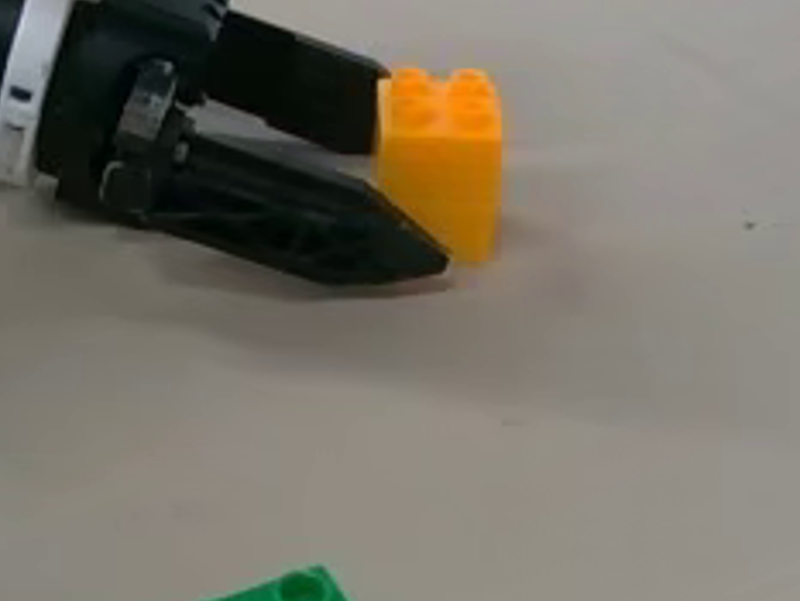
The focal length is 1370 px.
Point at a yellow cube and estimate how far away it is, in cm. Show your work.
Location: (437, 156)
Opposite edges: (437, 80), (437, 242)
Apparent size = 242 - 80 = 162 px
Physical size: about 4.1 cm
Distance = focal length * physical size / apparent size = 1370 * 4.1 / 162 = 34.7 cm
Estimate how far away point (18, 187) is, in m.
0.373
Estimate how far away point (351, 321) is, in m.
0.330
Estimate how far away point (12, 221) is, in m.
0.359
